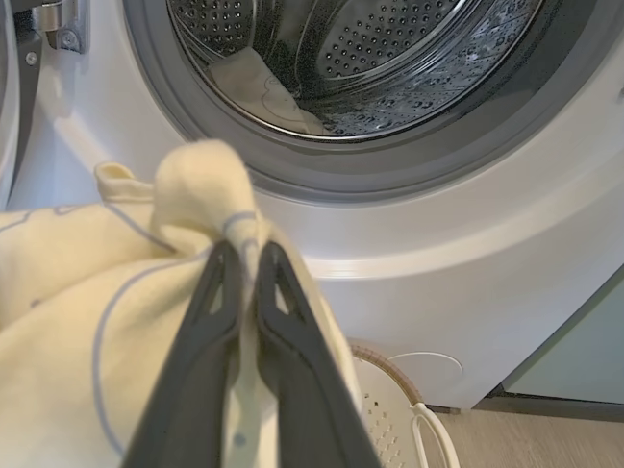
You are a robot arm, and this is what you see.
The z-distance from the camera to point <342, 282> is 0.459 m.
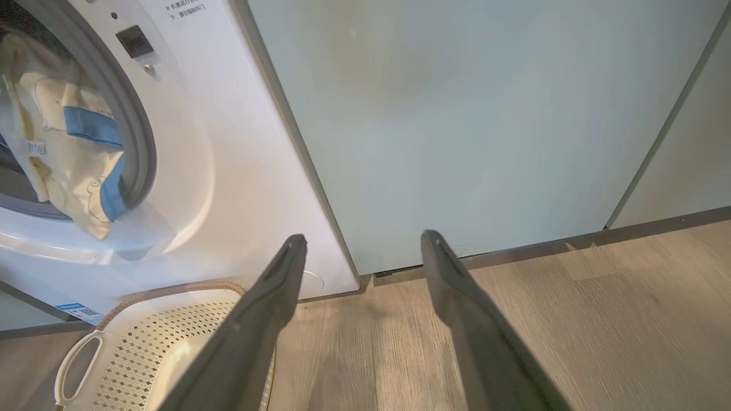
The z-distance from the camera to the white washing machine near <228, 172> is 0.309 m.
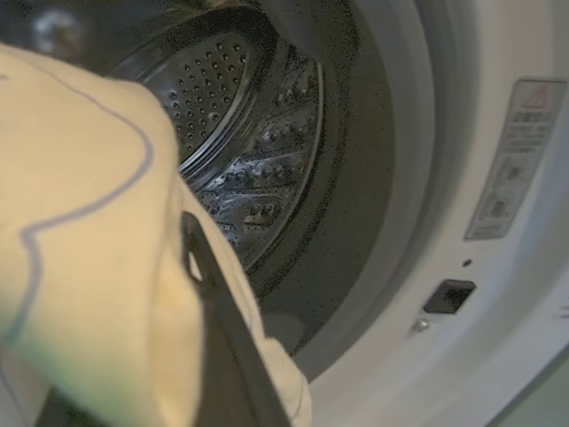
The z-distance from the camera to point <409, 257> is 0.221 m.
